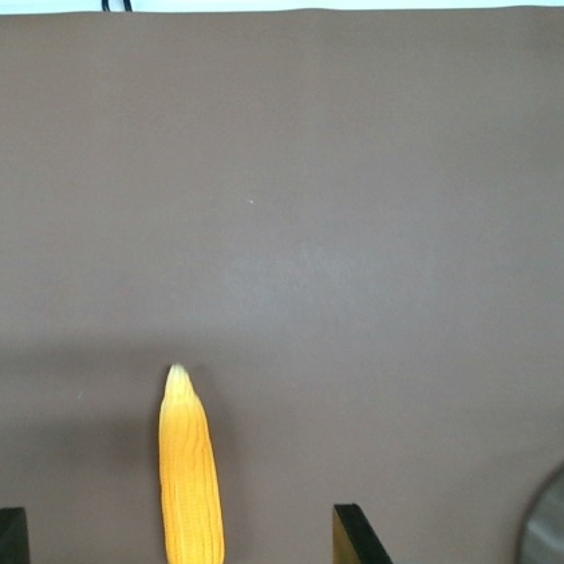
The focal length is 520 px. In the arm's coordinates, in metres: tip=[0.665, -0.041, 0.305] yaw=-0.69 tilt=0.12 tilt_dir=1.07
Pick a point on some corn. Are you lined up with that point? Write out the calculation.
Corn: pixel (188, 468)
Going straight down, the gripper lands at: (208, 389)
Error right in the image ≈ -0.016 m
Error up in the image ≈ -0.060 m
Image right, in the arm's axes = (cos(yaw), sin(yaw)) = (cos(-0.69), sin(-0.69)) = (0.771, -0.637)
Image up, in the arm's axes = (-sin(yaw), cos(yaw)) = (0.637, 0.771)
Move = error right × image right + error up × image up = -0.016 × (0.771, -0.637) + (-0.060) × (0.637, 0.771) = (-0.051, -0.036) m
New position = tip + move = (0.665, -0.041) + (-0.051, -0.036) = (0.614, -0.077) m
Length of the move = √((-0.051)² + (-0.036)²) = 0.062 m
Lined up (within 0.02 m)? 0.062 ≥ 0.02, so no
